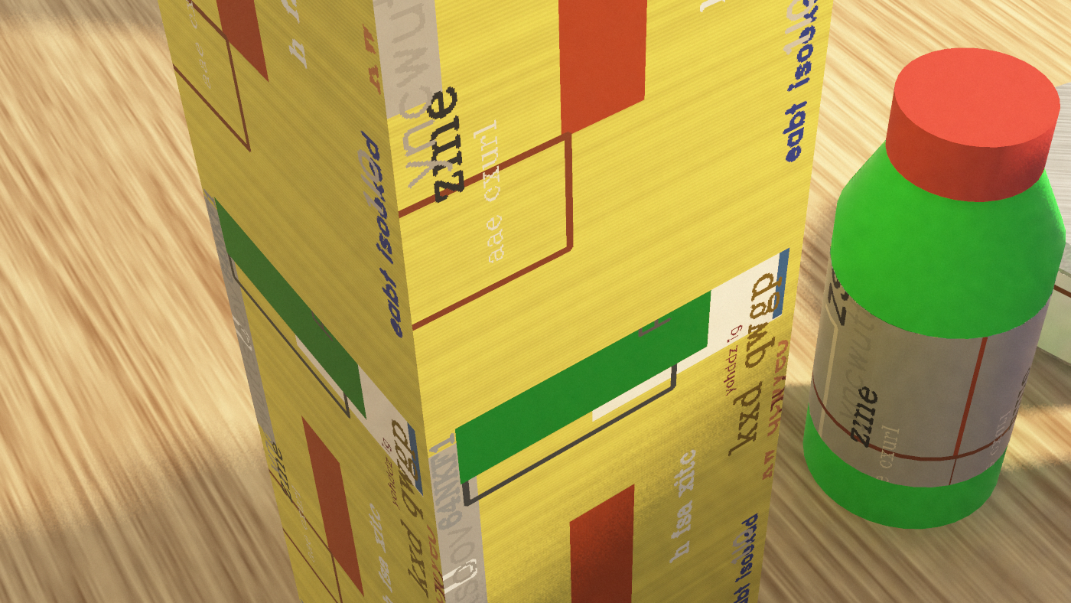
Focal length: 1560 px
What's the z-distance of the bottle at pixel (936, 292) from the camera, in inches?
11.7 inches from the camera.
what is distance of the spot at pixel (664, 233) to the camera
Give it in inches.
The depth is 8.3 inches.
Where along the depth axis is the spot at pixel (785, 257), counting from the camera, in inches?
It's roughly 9.2 inches from the lens.
